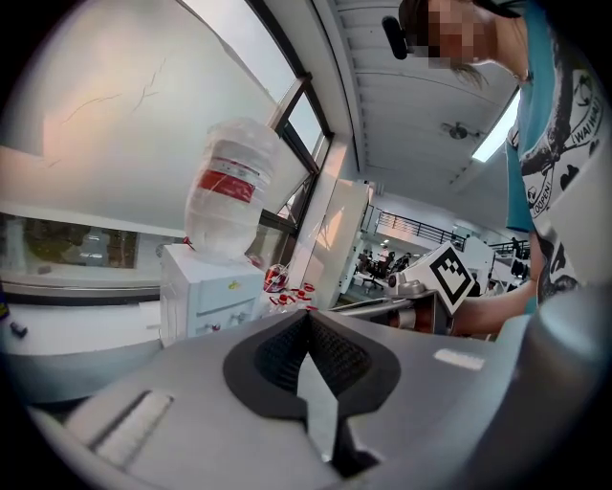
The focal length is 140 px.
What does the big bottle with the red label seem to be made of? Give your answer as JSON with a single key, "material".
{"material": "clear plastic"}

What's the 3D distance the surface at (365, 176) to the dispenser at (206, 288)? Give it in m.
3.53

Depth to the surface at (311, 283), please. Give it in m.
1.69

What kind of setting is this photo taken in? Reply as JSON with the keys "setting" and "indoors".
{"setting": "a large open room with windows along one side", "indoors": true}

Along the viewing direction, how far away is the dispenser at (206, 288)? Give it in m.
0.32

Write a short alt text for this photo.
Fisheye view over a gripper's jaws toward a large water bottle on a white dispenser, with a person standing at the right.

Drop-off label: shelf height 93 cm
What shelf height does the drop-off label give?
93 cm

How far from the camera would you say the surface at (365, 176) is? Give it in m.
3.01

